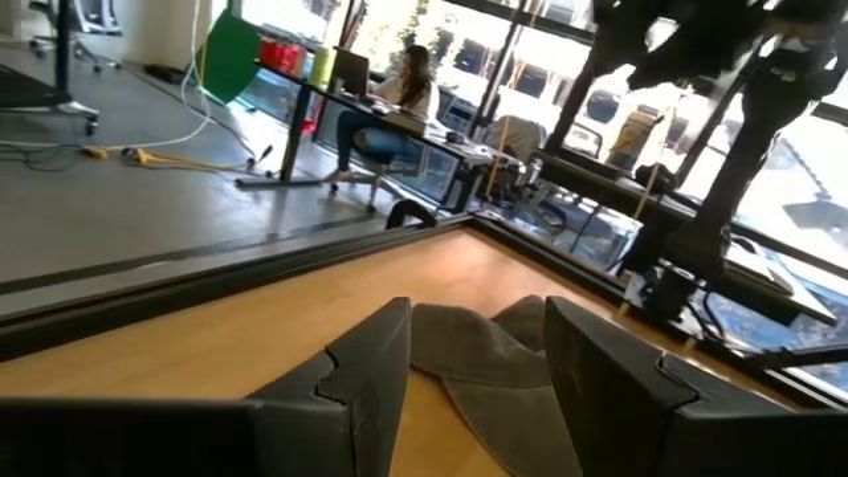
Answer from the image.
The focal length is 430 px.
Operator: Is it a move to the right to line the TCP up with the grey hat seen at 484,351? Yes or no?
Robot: Yes.
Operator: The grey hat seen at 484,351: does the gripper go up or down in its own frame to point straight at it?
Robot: Down.
